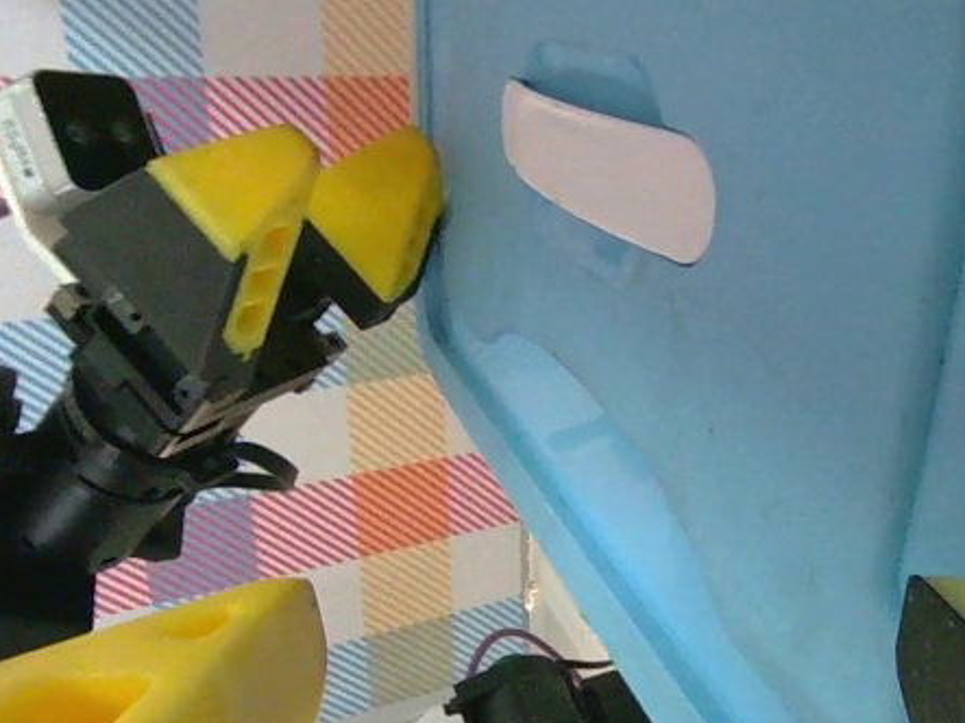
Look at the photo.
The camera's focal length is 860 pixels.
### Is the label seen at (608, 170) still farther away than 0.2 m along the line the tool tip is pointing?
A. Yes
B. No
B

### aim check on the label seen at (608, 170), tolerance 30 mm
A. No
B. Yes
B

